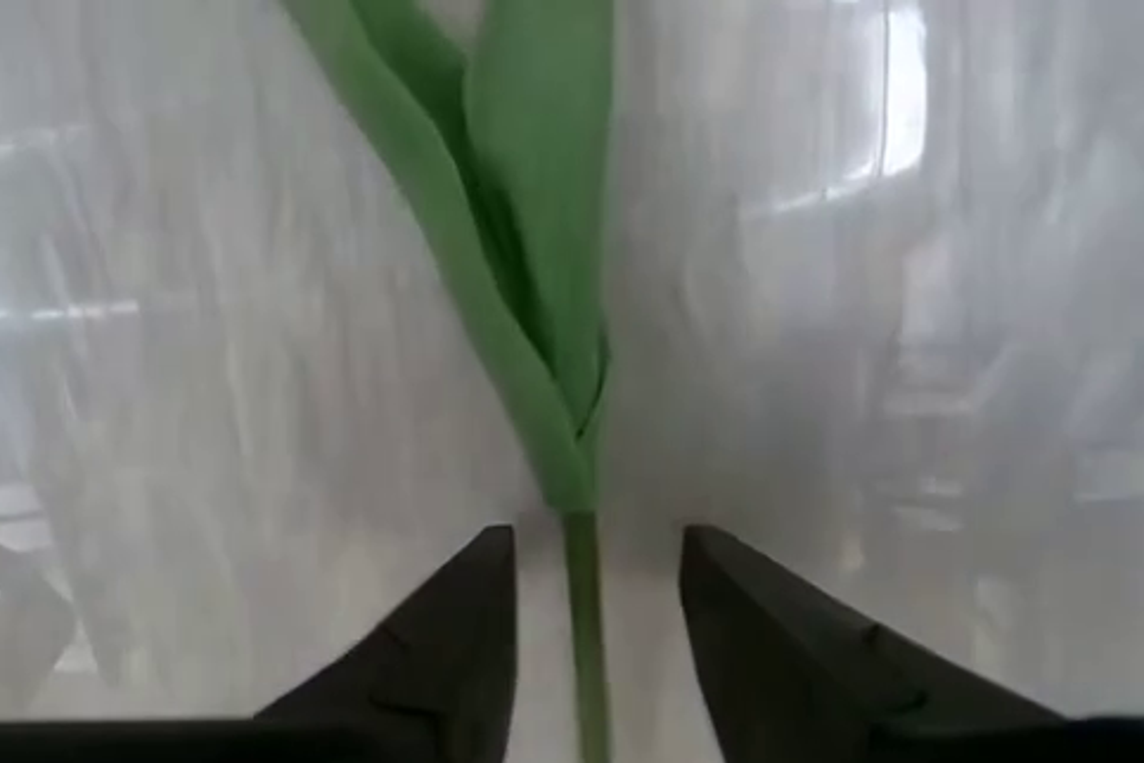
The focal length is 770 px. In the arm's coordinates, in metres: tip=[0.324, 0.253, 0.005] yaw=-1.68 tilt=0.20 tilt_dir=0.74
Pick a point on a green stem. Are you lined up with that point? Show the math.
Green stem: pixel (579, 522)
Going straight down, the gripper lands at: (602, 552)
Gap right in the picture ≈ -0.004 m
Gap up in the picture ≈ 0.005 m
Picture right, in the arm's axes = (cos(yaw), sin(yaw)) = (cos(-1.68), sin(-1.68)) = (-0.109, -0.994)
Picture up, in the arm's axes = (-sin(yaw), cos(yaw)) = (0.994, -0.109)
Move = gap right · picture right + gap up · picture up = -0.004 · (-0.109, -0.994) + 0.005 · (0.994, -0.109) = (0.005, 0.003) m
Goal = tip + move = (0.324, 0.253) + (0.005, 0.003) = (0.329, 0.256) m
Distance to move = √(0.005² + 0.003²) = 0.006 m
Lined up (within 0.02 m)? 0.006 < 0.02, so yes
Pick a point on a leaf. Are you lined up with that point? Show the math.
Leaf: pixel (401, 129)
Going straight down, the gripper lands at: (602, 552)
Gap right in the picture ≈ -0.026 m
Gap up in the picture ≈ 0.057 m
Picture right, in the arm's axes = (cos(yaw), sin(yaw)) = (cos(-1.68), sin(-1.68)) = (-0.109, -0.994)
Picture up, in the arm's axes = (-sin(yaw), cos(yaw)) = (0.994, -0.109)
Move = gap right · picture right + gap up · picture up = -0.026 · (-0.109, -0.994) + 0.057 · (0.994, -0.109) = (0.059, 0.020) m
Goal = tip + move = (0.324, 0.253) + (0.059, 0.020) = (0.383, 0.273) m
Distance to move = √(0.059² + 0.020²) = 0.062 m
Lined up (within 0.02 m)? 0.062 ≥ 0.02, so no
